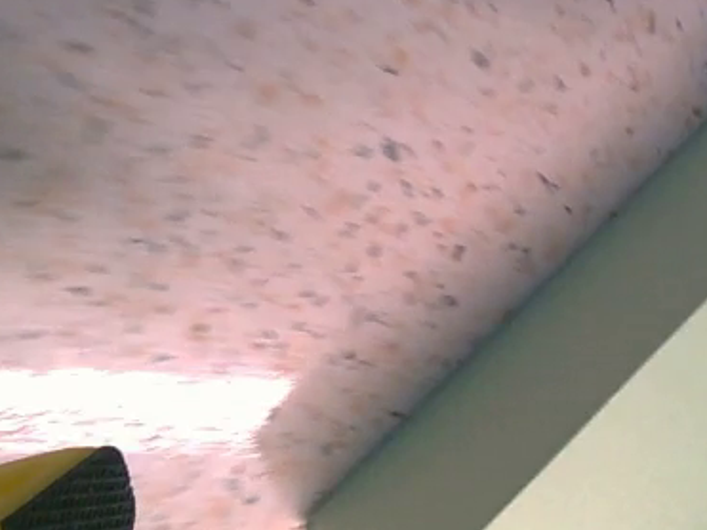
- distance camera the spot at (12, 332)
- It's about 13.9 cm away.
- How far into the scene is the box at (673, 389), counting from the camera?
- About 14.6 cm from the camera.
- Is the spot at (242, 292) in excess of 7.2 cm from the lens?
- yes
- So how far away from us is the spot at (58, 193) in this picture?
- Somewhere near 13.3 cm.
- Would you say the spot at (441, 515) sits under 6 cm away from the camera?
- no
